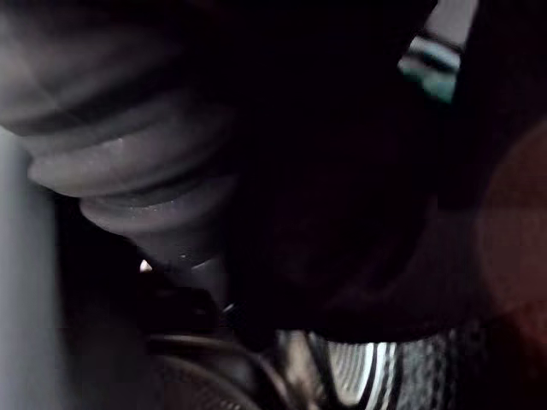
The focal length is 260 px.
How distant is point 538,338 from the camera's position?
0.482 feet

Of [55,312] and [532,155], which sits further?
[532,155]

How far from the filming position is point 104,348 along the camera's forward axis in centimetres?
6.0

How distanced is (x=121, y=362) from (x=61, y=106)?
0.198 ft

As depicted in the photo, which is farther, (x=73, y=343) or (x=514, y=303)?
(x=514, y=303)

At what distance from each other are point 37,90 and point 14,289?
0.132 feet

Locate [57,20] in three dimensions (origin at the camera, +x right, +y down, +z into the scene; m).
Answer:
(-0.032, -0.030, 0.038)

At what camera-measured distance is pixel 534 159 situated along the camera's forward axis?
9.7 centimetres

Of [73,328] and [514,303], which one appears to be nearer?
[73,328]

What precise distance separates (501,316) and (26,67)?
0.18 meters

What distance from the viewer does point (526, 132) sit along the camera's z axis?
96 millimetres

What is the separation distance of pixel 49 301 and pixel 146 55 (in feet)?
0.17

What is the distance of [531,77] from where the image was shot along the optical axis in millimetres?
94

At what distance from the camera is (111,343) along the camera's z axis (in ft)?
0.20

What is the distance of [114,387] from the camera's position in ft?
0.20

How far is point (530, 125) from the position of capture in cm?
9.5

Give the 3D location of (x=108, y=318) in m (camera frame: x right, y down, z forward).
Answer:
(-0.037, 0.024, 0.060)

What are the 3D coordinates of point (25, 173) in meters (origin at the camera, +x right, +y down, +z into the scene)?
(-0.055, -0.009, 0.057)

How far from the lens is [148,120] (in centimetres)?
4.9

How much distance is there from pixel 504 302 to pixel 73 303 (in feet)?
0.51
